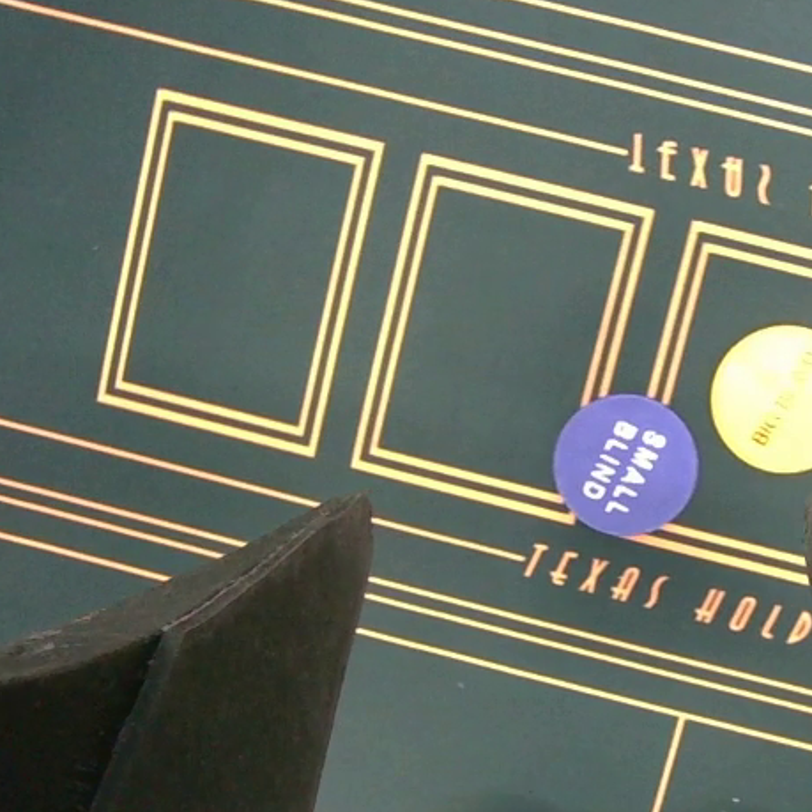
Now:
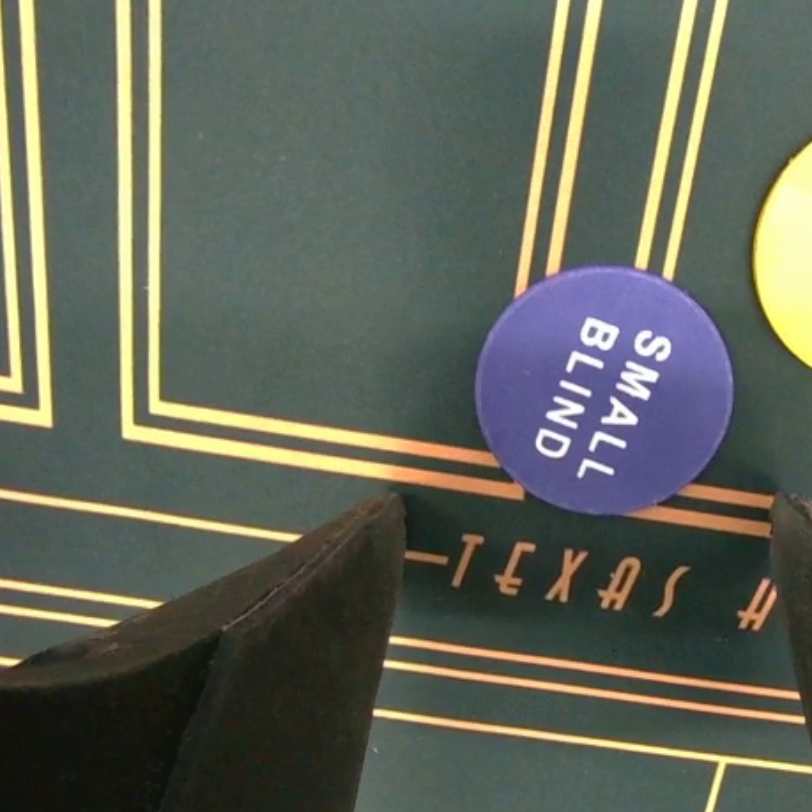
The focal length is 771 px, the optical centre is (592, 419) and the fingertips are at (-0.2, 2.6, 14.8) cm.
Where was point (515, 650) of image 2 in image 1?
[557, 622]
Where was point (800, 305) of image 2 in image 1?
[735, 424]
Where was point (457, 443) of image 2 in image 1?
[540, 487]
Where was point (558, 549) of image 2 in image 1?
[590, 557]
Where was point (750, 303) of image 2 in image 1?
[708, 421]
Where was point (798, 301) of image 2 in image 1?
[734, 422]
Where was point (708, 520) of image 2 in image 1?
[679, 547]
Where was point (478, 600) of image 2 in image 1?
[538, 586]
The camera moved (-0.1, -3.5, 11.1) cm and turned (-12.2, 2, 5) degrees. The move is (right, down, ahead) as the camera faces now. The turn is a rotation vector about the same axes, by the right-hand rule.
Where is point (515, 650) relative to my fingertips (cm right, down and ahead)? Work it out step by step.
Same point in image 1: (557, 622)
Lens distortion: small
With the camera's turn undone = (557, 622) rotated by (12.2, -2, -5) degrees = (542, 457)
Parallax in y = 457 − 650 = -193 px
Pixels from centre = 457 − 419 = 38 px
Depth = (focal length × move down − pixels from centre × move ahead) / parallax = (771 × (-3.5) − 38 × 11.1) / (-193) = (-2698.5 − 421.8) / (-193) = -3120.3 / (-193) = 16.2 cm
Right of the camera = (x − centre x) × depth / focal length = (515 − 592) × 16.2 / 771 = -1.6 cm
Down from the camera = (y − centre y) × depth / focal length = (650 − 419) × 16.2 / 771 = 4.9 cm
Offset = (right, down, depth) − fingertips = (-1.6, 4.9, 16.2) − (-0.2, 2.6, 14.8) = (-1.4, 2.3, 1.4) cm
Is that point where the fingertips would close? no
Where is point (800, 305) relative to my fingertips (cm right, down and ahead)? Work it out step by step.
Same point in image 1: (735, 424)
Lens distortion: small
With the camera's turn undone = (735, 424) rotated by (12.2, -2, -5) degrees = (703, 247)
Parallax in x = 703 − 800 = -97 px
Pixels from centre = 703 − 592 = 111 px
Depth = (focal length × move right − pixels from centre × move ahead) / parallax = (771 × (-0.1) − 111 × 11.1) / (-97) = (-77.1 − 1232.1) / (-97) = -1309.2 / (-97) = 13.5 cm
Right of the camera = (x − centre x) × depth / focal length = (800 − 592) × 13.5 / 771 = 3.6 cm
Down from the camera = (y − centre y) × depth / focal length = (305 − 419) × 13.5 / 771 = -2.0 cm
Offset = (right, down, depth) − fingertips = (3.6, -2.0, 13.5) − (-0.2, 2.6, 14.8) = (3.8, -4.6, -1.3) cm
Is that point where the fingertips would close? no
